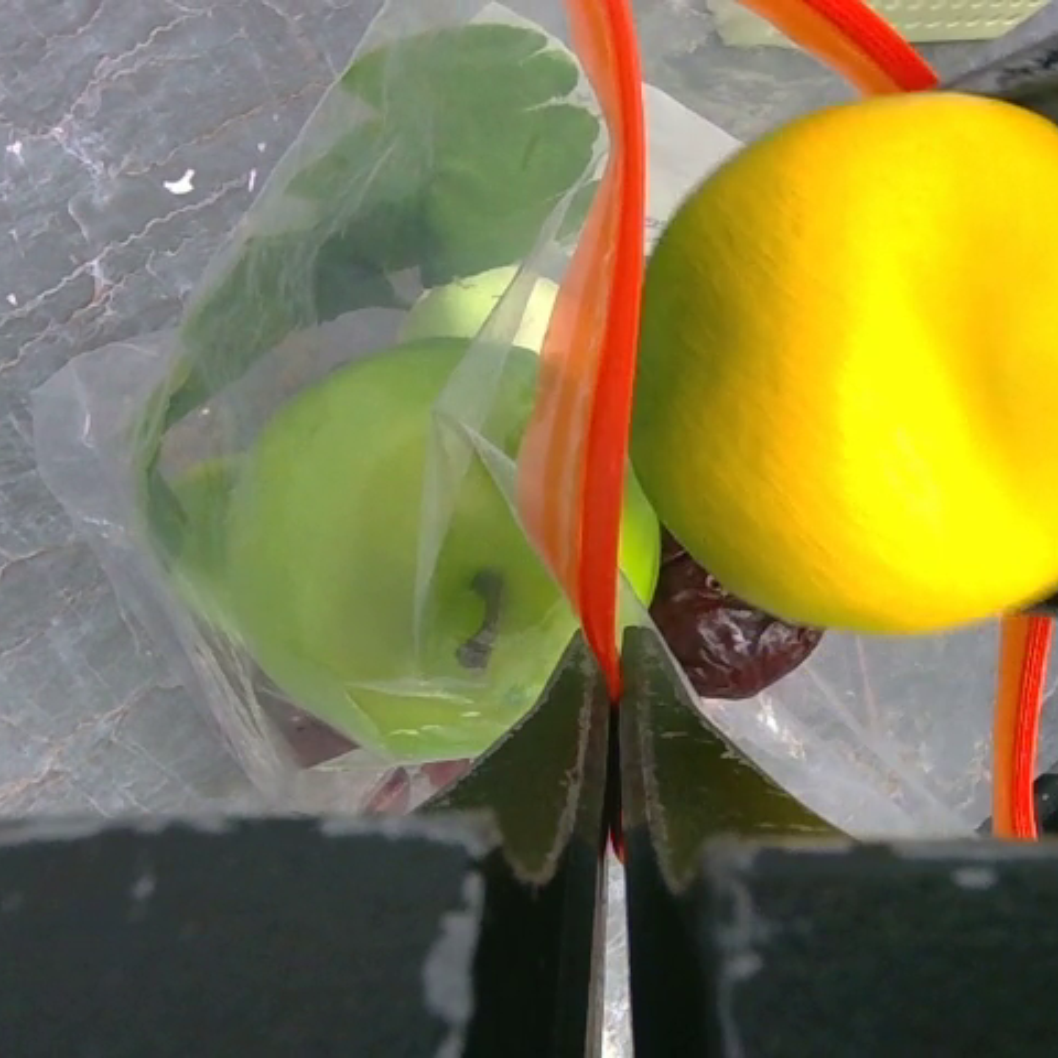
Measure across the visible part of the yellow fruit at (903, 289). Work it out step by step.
Actual span ≈ 6.5 cm
Opposite edges: (875, 632), (920, 96)
Span in the image = √((920 - 875)² + (632 - 96)²) = 538 px
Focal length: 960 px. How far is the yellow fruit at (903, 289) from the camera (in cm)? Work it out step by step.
Distance from the camera = focal length · actual span / span in the image = 960 · 6.5 / 538 = 11.6 cm
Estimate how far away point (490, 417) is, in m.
0.164
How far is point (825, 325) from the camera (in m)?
0.107
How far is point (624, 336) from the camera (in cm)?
10.5
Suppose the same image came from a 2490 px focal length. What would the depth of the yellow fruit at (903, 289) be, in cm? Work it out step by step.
Distance from the camera = focal length · actual span / span in the image = 2490 · 6.5 / 538 = 30.1 cm
